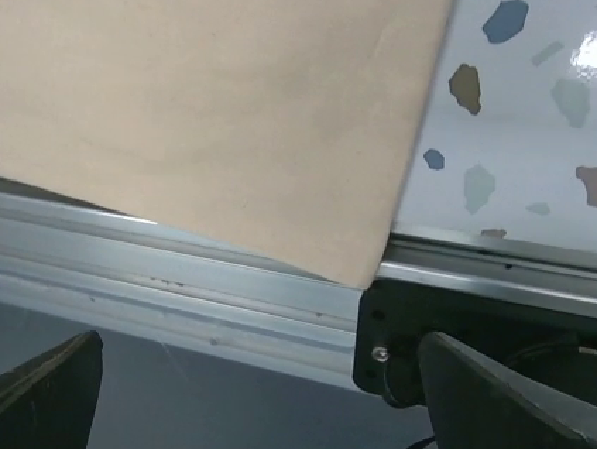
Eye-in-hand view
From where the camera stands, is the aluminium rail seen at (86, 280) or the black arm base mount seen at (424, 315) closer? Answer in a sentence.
Between the aluminium rail seen at (86, 280) and the black arm base mount seen at (424, 315), the one that comes first in depth is the black arm base mount.

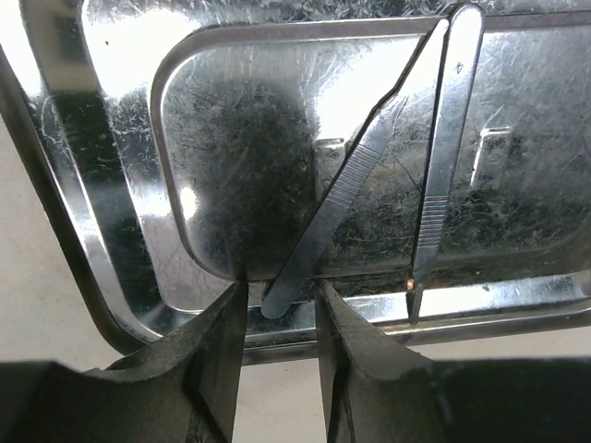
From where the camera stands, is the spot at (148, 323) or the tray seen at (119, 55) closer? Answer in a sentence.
Between the spot at (148, 323) and the tray seen at (119, 55), the one that comes first in depth is the tray seen at (119, 55).

